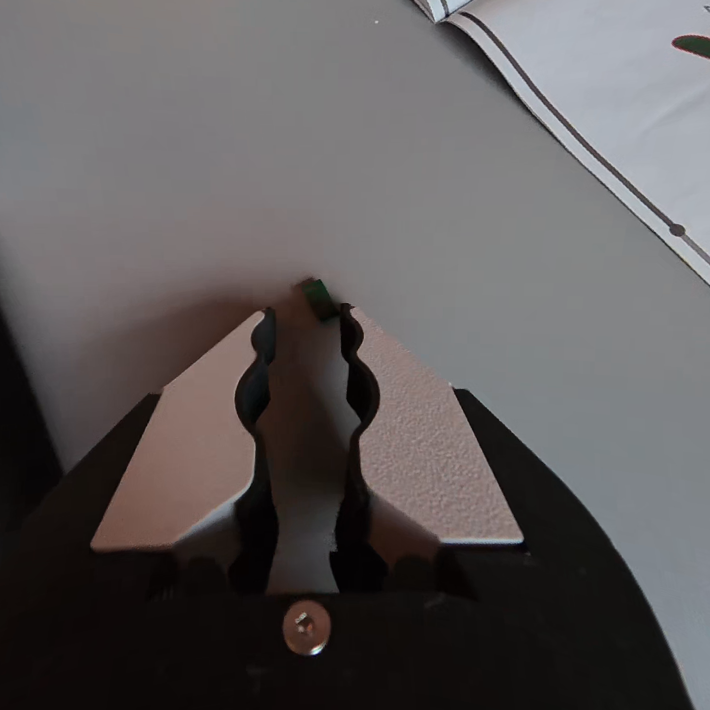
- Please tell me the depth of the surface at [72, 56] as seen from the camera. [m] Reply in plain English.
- The surface at [72, 56] sits about 0.199 m away.
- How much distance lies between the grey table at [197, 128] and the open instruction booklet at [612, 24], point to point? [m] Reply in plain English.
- Looks like 0.182 m.
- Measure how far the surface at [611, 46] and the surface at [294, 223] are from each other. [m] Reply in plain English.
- I get 0.148 m.
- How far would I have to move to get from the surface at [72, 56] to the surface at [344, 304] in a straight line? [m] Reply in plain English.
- My estimate is 0.210 m.
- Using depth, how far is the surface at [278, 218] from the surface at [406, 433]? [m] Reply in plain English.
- Just about 0.120 m.
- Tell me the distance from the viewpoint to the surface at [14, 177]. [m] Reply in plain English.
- Roughly 0.182 m.
